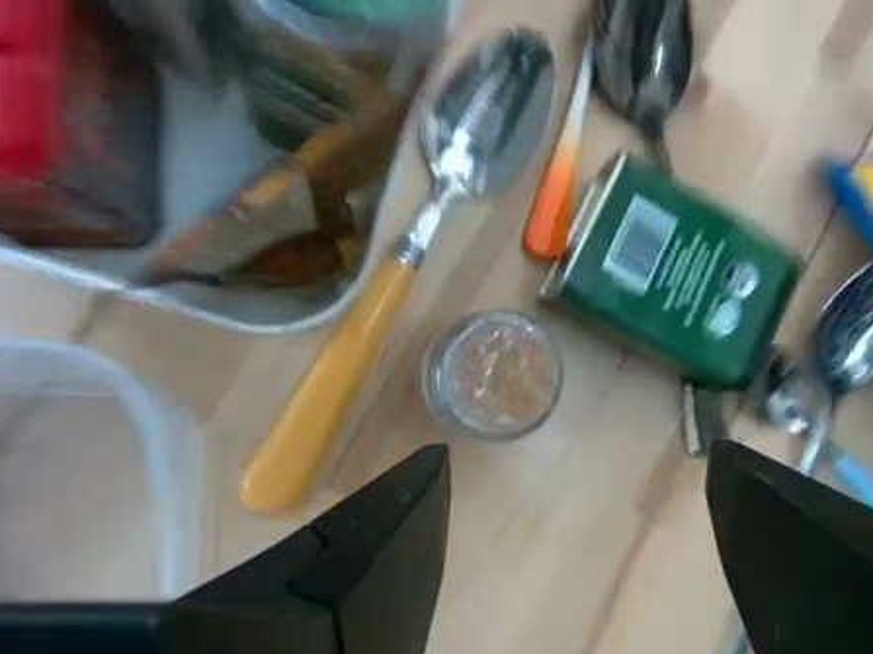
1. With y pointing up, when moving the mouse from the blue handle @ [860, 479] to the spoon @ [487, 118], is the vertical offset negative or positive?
Positive.
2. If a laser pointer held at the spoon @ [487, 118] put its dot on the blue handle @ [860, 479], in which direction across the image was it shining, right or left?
Right.
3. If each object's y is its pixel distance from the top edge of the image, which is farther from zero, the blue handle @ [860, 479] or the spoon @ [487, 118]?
The blue handle.
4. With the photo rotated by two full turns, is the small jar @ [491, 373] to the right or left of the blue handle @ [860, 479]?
Left.
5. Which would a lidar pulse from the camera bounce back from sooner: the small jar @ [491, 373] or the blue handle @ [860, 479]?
The small jar.
